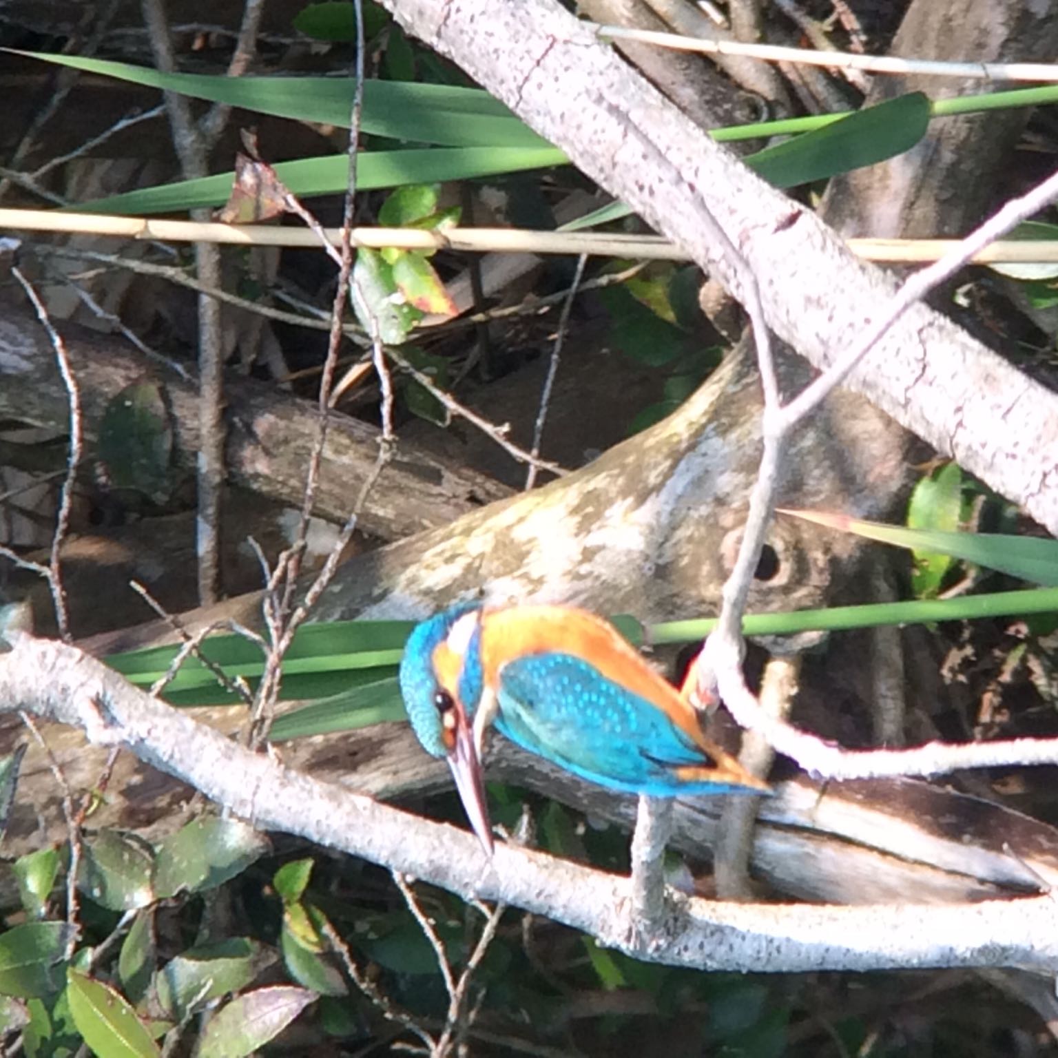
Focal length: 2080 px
the common kingfisher at [556, 704] depth from viewpoint ... 549 mm.
the green blade of grass at [336, 177] depth (from camera) ... 656 mm.
depth of the spot at pixel [2, 41] ... 900 mm.
closer: the spot at pixel [222, 432] or the thin twig at [593, 249] ... The thin twig at [593, 249].
the green leaf at [337, 103] camera range ... 649 mm.
depth reading for the spot at pixel [492, 145] ... 655 mm.
viewer distance to the spot at pixel [848, 479] ... 741 mm.
d(the common kingfisher at [556, 704], the thin twig at [593, 249]) ... 202 mm.
